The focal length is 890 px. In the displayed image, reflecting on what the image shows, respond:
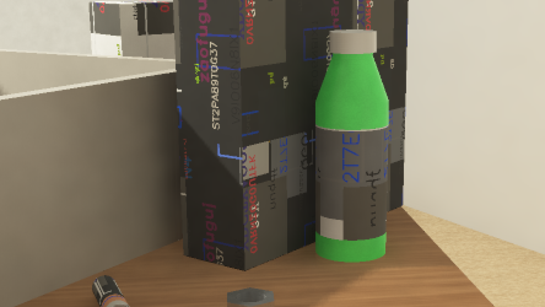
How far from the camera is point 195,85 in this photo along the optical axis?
1.863ft

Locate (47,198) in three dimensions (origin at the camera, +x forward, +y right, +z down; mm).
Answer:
(528, -134, 27)

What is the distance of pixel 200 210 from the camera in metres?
0.58

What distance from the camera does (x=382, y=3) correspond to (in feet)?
2.16

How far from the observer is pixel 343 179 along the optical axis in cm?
57.4

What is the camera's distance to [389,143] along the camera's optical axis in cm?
69.2

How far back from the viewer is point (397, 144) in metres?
0.70

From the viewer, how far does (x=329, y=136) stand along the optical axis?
0.57m

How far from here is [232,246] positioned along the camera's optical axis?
0.57 m

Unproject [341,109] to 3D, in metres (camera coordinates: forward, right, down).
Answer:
(0.566, 0.044, -0.027)
